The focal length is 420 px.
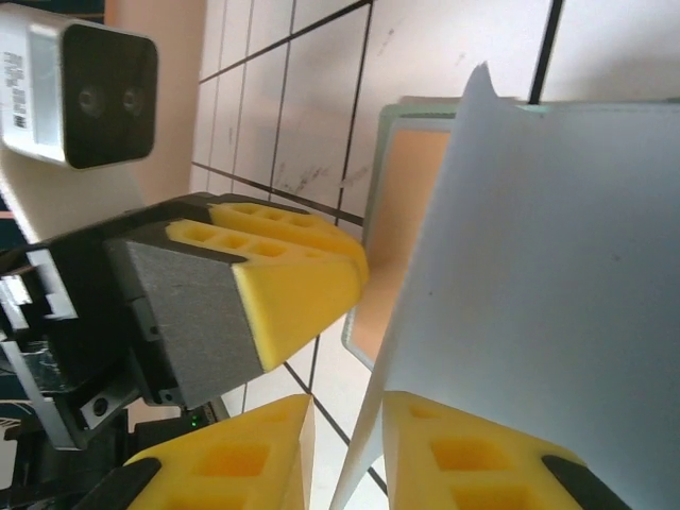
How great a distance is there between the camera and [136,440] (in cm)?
35.8

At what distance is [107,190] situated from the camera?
158 millimetres

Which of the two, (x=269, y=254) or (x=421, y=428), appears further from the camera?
(x=269, y=254)

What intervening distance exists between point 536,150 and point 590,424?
0.07 metres

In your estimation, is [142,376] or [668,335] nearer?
[668,335]

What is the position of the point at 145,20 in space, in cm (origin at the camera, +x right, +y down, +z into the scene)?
(-25.7, -31.6, 54.9)

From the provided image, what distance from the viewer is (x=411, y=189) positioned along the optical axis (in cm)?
15.8

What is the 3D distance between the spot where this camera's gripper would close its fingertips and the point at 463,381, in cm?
4.5

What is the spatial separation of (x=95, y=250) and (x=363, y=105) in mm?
128

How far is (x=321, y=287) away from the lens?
127 mm

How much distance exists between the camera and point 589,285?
0.316 feet

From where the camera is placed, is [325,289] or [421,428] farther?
[325,289]

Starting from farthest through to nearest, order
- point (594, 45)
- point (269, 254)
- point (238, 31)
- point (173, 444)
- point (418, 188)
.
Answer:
point (238, 31), point (418, 188), point (269, 254), point (594, 45), point (173, 444)

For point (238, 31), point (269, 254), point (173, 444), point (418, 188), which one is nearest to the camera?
point (173, 444)

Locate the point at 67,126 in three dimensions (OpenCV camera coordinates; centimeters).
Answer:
(-7.7, -3.8, 11.8)

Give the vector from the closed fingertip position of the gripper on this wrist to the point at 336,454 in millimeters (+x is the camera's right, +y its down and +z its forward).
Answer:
(-4, 60, 110)

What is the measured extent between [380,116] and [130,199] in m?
0.11

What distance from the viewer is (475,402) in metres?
0.12

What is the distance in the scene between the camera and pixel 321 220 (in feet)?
0.54

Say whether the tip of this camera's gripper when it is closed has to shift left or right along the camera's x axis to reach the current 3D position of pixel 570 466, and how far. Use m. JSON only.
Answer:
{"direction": "right", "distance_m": 0.031}

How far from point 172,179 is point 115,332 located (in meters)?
0.51

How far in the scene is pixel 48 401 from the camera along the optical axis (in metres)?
0.13

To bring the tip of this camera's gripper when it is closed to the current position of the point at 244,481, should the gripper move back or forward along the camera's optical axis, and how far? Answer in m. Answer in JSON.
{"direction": "back", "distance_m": 0.035}

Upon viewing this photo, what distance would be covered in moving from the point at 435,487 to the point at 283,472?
21mm

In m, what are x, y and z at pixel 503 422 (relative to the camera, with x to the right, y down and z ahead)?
(0.045, 0.044, 0.114)

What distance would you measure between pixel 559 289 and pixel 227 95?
1.264 feet

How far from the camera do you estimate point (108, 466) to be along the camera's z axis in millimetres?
328
